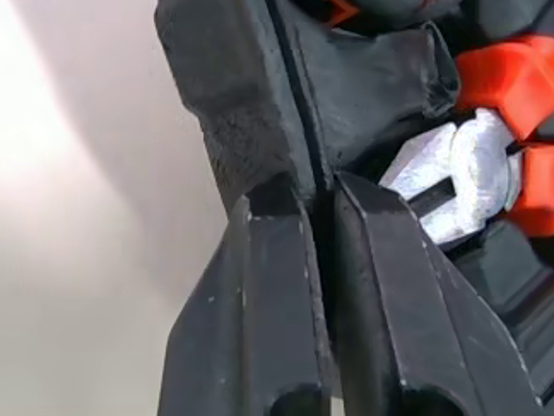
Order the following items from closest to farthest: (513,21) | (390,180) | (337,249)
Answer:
(337,249), (390,180), (513,21)

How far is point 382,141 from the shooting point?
11.6 cm

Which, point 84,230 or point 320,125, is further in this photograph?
point 84,230

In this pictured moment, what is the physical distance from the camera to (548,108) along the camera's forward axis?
0.449 ft

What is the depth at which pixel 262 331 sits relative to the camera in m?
0.07

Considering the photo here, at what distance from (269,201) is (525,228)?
0.237 feet

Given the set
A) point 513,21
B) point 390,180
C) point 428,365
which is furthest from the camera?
point 513,21

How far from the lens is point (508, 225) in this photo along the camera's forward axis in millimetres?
132

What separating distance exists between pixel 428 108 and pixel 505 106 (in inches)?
0.70

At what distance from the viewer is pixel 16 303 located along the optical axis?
5.00 inches

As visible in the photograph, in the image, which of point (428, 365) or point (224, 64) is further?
point (224, 64)

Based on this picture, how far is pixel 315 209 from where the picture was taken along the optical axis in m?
0.09

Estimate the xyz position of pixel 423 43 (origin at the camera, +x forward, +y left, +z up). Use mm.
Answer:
(121, -26, 30)

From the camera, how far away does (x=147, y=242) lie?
5.63 inches

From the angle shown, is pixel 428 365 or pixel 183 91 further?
pixel 183 91

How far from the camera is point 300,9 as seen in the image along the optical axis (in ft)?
0.34

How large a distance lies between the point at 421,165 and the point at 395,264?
0.164 ft

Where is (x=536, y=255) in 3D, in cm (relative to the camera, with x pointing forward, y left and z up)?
(13.7, -5.2, -0.9)

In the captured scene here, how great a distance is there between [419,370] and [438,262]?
0.050 ft

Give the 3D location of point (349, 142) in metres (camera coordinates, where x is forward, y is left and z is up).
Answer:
(0.109, -0.012, 0.011)

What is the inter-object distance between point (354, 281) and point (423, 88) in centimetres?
5.9

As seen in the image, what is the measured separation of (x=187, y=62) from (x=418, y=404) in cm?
6.1

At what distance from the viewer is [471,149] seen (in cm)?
12.6
